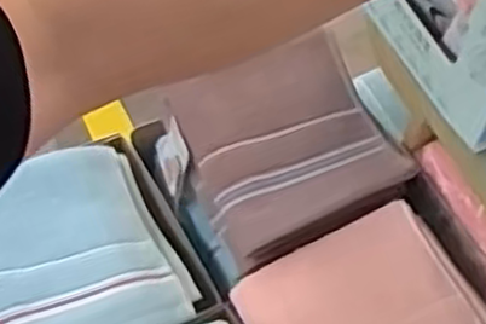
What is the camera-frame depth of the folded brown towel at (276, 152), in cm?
73.8
